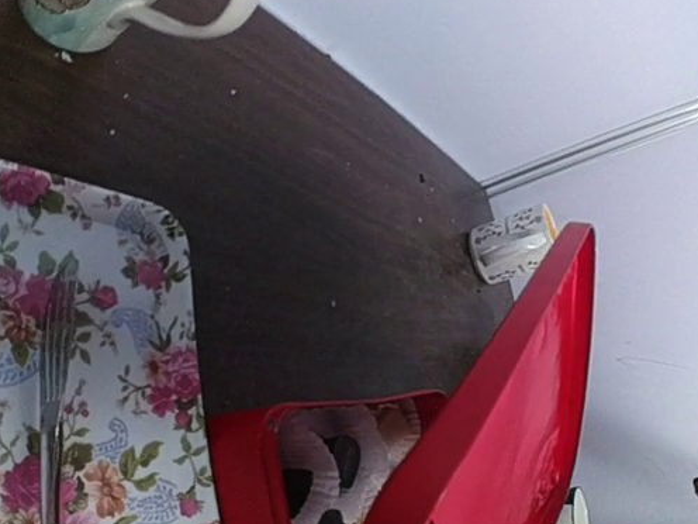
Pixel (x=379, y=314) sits 40.5 centimetres from the camera.
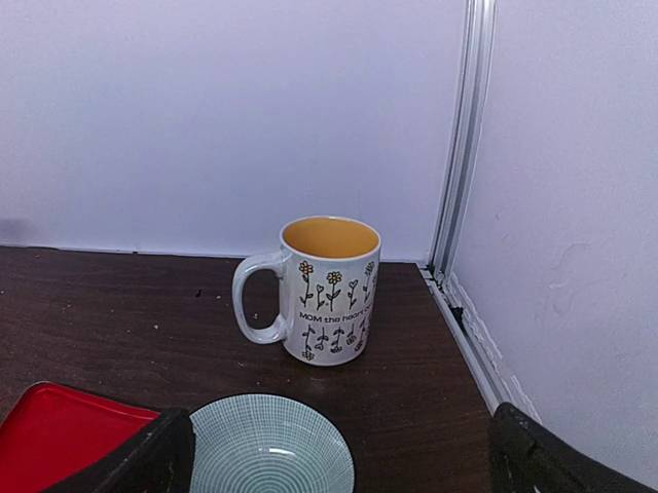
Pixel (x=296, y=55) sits 40.7 centimetres from the camera.
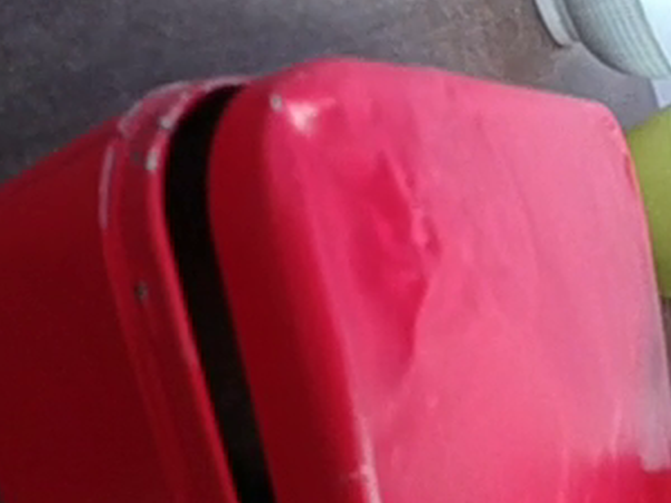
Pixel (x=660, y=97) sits 60.2 centimetres from the camera.
